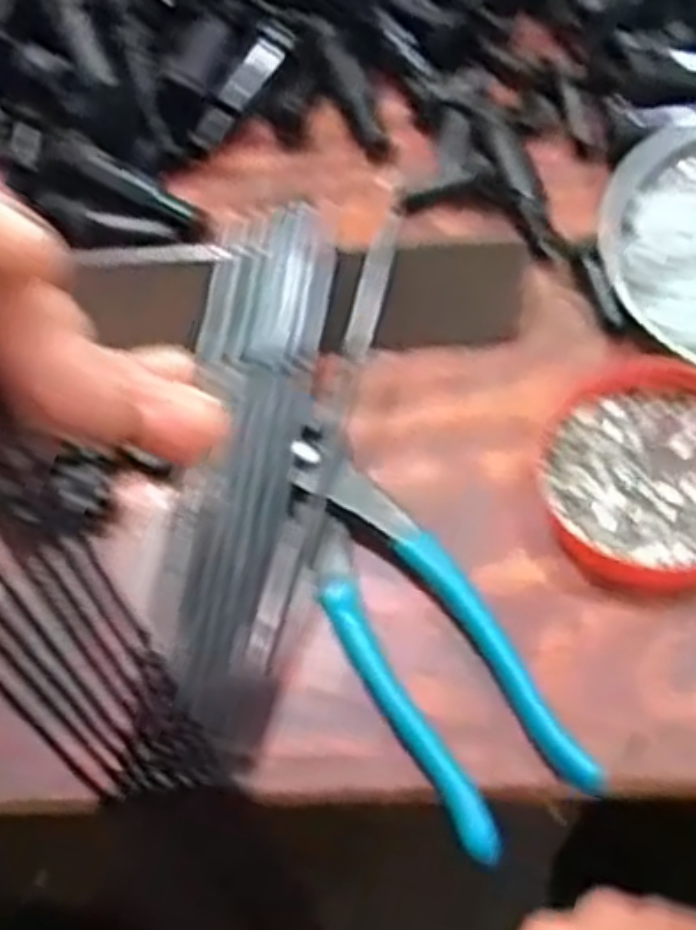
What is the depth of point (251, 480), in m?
0.369
